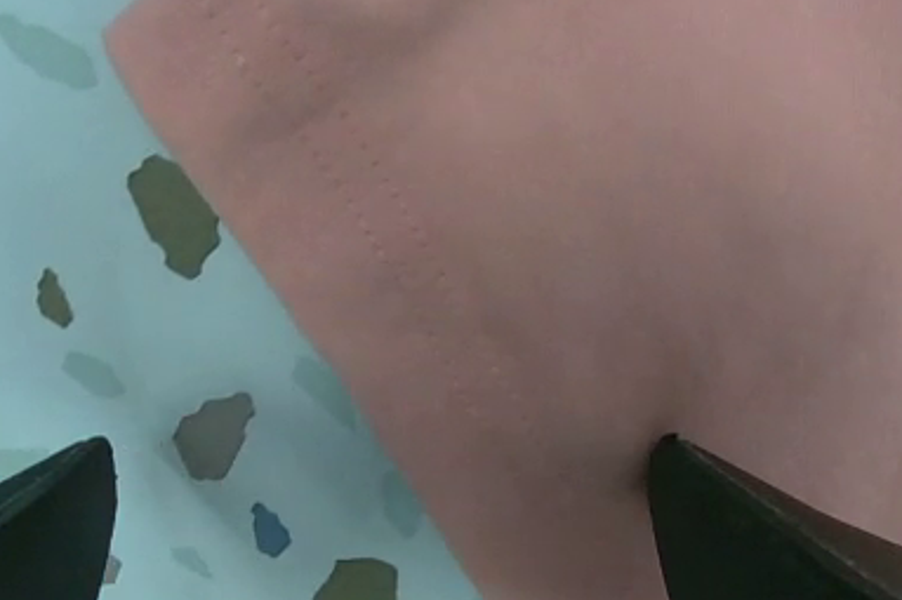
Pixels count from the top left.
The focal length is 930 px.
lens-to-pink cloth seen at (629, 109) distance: 12.7 centimeters.
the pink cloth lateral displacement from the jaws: 3.4 centimeters to the right.
